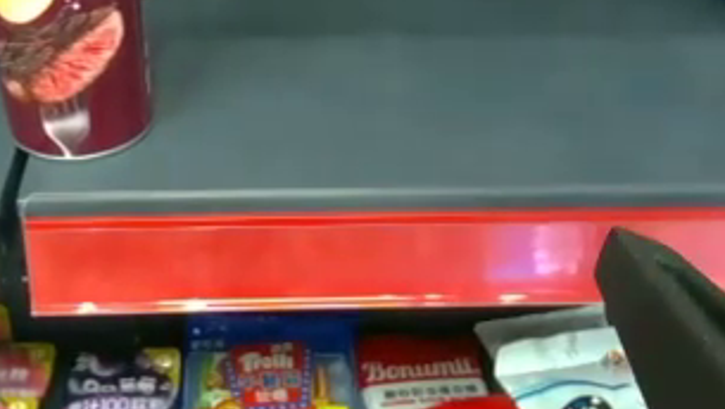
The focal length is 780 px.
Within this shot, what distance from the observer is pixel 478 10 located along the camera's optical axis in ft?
1.558

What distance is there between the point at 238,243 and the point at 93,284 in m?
0.060

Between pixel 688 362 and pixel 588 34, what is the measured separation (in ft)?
1.233

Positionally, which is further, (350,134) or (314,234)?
(350,134)

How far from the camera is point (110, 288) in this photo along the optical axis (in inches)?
11.75

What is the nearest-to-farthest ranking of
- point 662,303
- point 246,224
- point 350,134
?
1. point 662,303
2. point 246,224
3. point 350,134

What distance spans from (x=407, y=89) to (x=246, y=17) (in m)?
0.113

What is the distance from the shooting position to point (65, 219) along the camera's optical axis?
0.956 feet

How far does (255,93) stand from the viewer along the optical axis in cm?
37.8

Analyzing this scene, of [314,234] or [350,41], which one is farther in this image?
[350,41]

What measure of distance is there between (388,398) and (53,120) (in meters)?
0.483

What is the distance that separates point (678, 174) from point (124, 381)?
1.762 ft

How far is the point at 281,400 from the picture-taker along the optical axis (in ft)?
2.268

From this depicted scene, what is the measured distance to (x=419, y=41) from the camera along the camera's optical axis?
437 millimetres

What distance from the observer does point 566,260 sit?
0.329 m

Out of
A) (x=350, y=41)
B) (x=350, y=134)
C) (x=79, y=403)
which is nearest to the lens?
(x=350, y=134)

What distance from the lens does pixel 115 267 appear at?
0.297 m

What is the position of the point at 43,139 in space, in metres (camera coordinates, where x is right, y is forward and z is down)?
(-0.132, 0.314, -0.028)

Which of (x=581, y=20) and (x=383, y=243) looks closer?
(x=383, y=243)

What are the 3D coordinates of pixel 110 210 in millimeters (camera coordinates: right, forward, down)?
(-99, 299, 2)

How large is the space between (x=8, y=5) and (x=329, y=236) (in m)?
0.148

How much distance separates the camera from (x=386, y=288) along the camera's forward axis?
0.318 metres

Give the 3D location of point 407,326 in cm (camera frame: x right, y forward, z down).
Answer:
(4.6, 79.2, 12.5)
